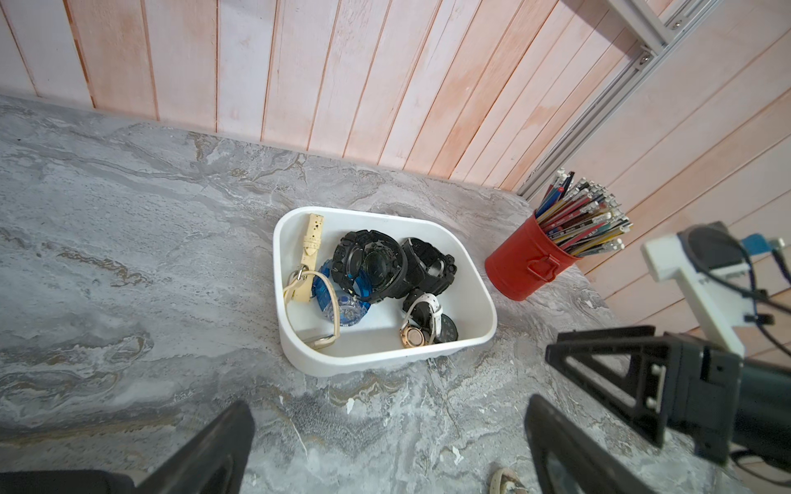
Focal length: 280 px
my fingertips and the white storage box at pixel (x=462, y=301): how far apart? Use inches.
Distance is 10.9 inches.
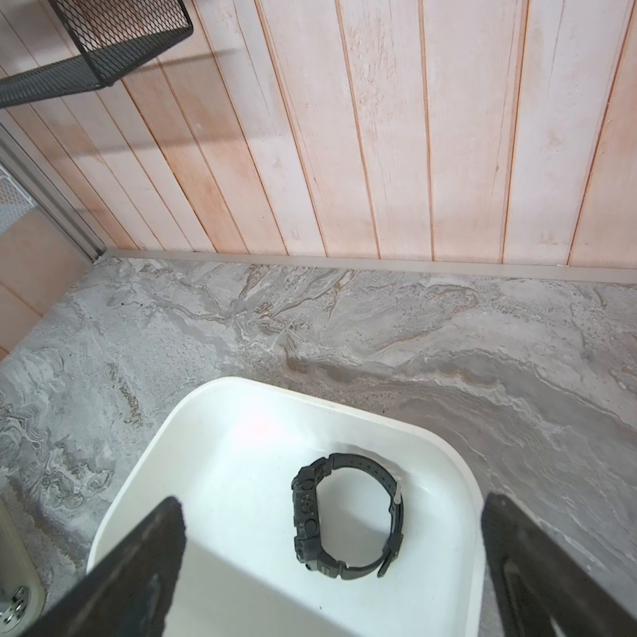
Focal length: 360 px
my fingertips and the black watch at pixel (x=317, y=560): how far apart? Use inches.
Distance is 6.4 inches.
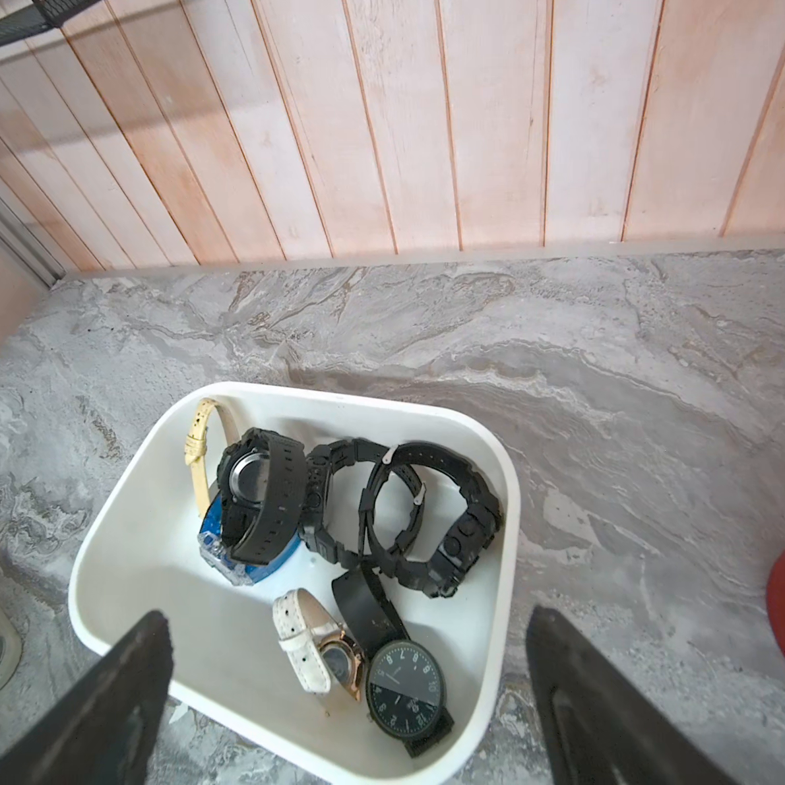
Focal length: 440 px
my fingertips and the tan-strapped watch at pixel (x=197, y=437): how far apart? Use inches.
Distance is 9.2 inches.
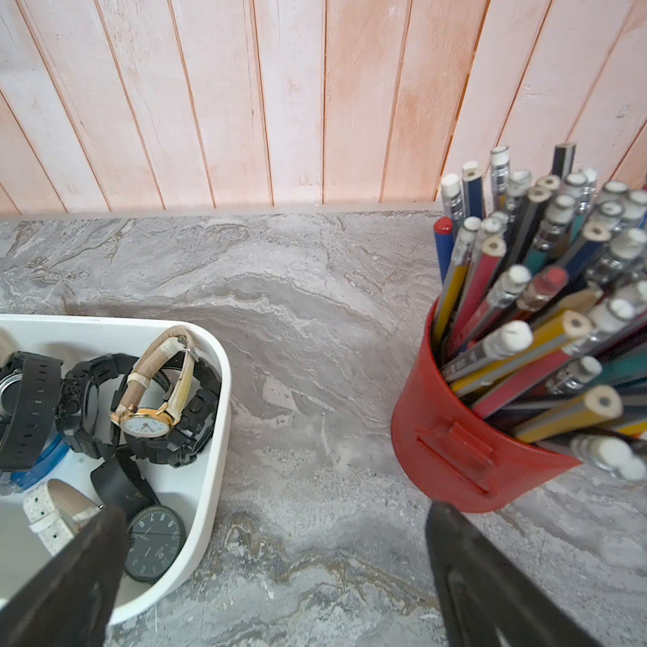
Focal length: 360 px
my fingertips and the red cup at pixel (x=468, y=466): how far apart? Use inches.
Distance is 5.1 inches.
